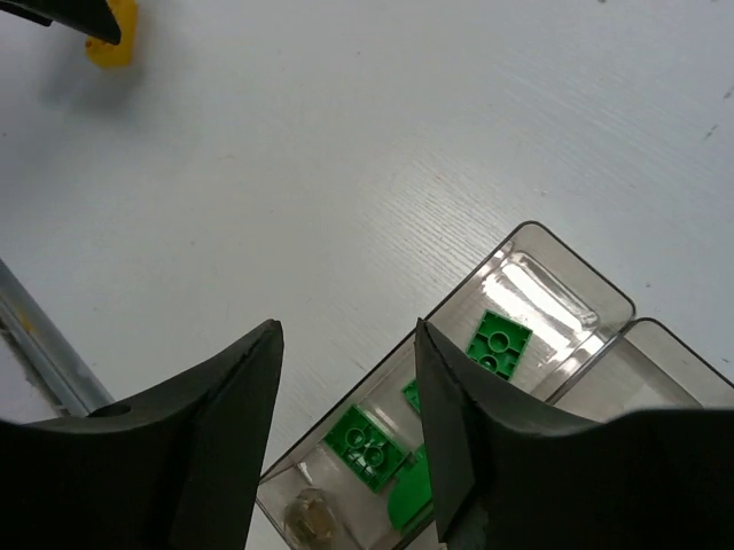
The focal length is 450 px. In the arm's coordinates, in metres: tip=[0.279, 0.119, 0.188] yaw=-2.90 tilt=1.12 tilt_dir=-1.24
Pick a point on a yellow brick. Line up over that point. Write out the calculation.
Yellow brick: at (106, 56)
Where the gripper would land: (403, 360)
Offset right in the picture ≈ -0.267 m
Offset up in the picture ≈ 0.275 m
Picture right, in the arm's axes = (cos(yaw), sin(yaw)) = (cos(-2.90), sin(-2.90)) = (-0.971, -0.239)
Picture up, in the arm's axes = (-sin(yaw), cos(yaw)) = (0.239, -0.971)
Move = offset right × picture right + offset up × picture up = -0.267 × (-0.971, -0.239) + 0.275 × (0.239, -0.971) = (0.325, -0.203) m
Goal = tip + move = (0.279, 0.119) + (0.325, -0.203) = (0.604, -0.084) m
Length of the move = √(0.325² + (-0.203)²) = 0.383 m
Already lined up (within 0.02 m)? 0.383 ≥ 0.02, so no
